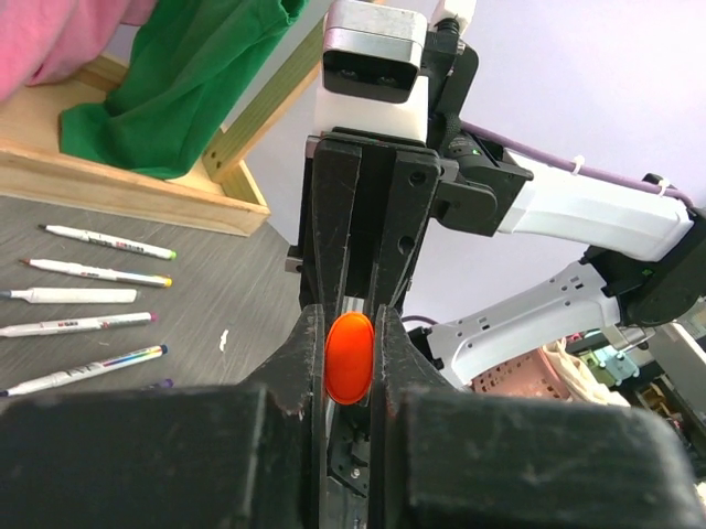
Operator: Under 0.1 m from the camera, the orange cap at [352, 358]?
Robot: No
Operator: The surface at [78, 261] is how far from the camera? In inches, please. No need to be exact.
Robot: Close to 16 in.
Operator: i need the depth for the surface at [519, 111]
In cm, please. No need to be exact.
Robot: Looks like 63 cm.
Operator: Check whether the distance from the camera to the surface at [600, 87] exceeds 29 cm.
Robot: Yes
